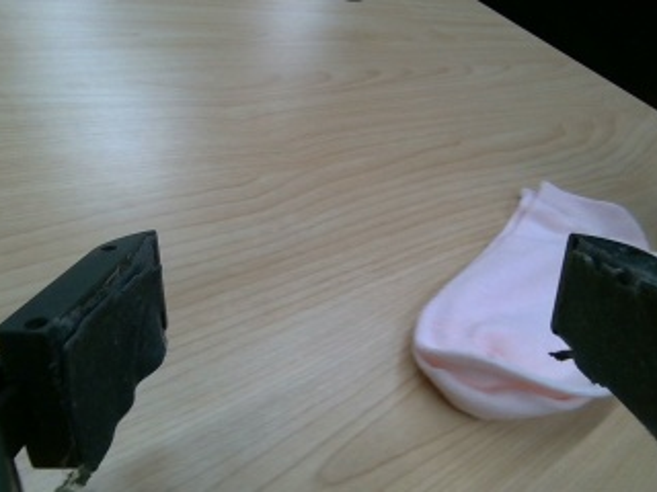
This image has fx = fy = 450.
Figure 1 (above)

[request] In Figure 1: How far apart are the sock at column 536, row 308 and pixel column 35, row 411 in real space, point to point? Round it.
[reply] 19cm
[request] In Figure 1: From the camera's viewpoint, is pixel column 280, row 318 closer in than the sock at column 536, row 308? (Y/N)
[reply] Y
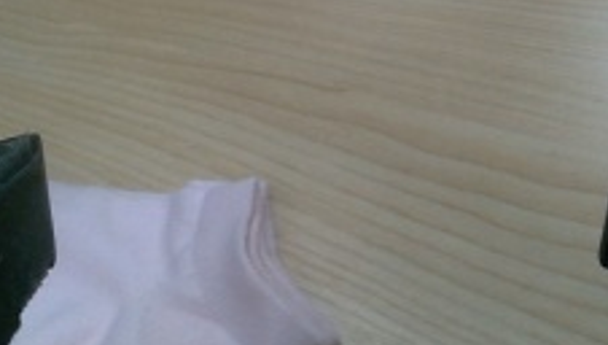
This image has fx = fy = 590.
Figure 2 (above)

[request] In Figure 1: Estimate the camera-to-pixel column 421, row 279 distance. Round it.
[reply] 20cm
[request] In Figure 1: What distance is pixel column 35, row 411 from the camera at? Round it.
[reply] 6cm
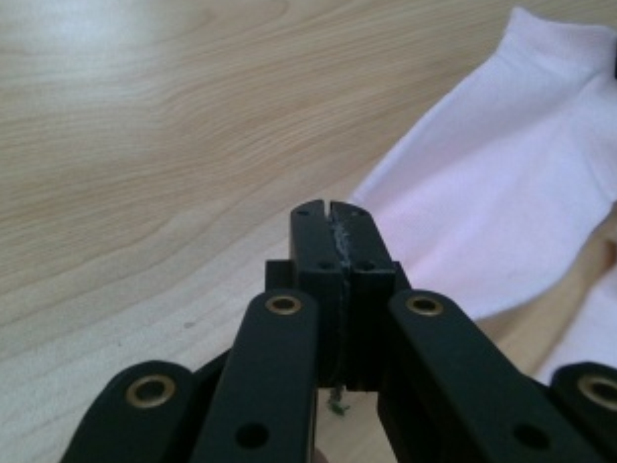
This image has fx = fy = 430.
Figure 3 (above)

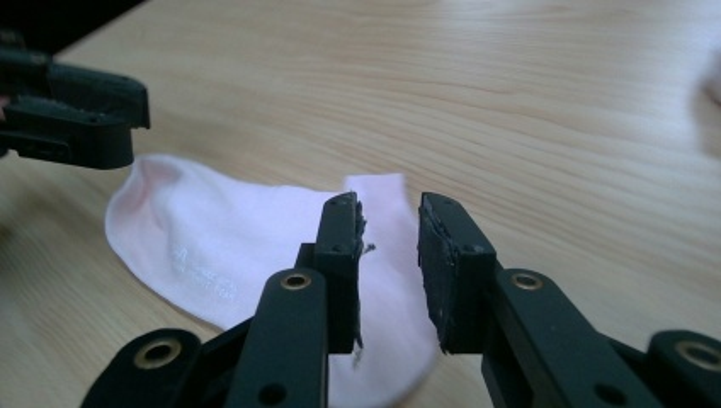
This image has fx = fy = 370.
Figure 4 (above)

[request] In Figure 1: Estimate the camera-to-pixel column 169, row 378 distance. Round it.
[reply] 14cm
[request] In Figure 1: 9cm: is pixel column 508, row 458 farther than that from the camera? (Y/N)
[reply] Y
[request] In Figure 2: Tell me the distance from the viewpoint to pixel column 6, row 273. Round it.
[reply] 8cm
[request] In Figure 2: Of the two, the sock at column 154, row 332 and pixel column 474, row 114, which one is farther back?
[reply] Pixel column 474, row 114
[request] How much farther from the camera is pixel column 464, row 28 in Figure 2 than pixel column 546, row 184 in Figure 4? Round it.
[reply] 9cm
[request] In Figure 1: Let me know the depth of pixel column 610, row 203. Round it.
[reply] 29cm
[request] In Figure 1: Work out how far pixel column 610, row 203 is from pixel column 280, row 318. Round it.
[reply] 24cm
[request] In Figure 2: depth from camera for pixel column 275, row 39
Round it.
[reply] 26cm
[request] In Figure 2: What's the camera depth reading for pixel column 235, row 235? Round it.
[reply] 19cm
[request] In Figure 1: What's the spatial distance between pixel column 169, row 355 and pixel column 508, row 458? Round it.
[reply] 12cm
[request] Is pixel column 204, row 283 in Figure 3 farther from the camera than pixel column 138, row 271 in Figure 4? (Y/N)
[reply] N
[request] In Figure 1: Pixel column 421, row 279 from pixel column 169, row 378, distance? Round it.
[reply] 12cm
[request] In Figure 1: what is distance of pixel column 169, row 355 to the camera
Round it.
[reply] 14cm
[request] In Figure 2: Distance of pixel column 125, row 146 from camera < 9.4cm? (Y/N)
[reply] N
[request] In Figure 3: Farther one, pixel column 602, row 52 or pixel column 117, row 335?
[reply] Pixel column 602, row 52
